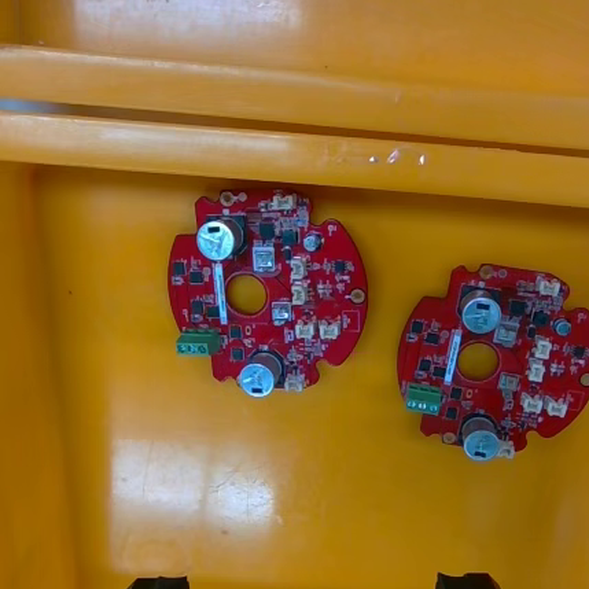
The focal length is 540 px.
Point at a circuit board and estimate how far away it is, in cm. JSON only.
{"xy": [545, 365], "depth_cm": 24.6}
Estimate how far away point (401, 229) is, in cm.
23.9
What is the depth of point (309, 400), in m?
0.269
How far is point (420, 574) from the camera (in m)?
0.308
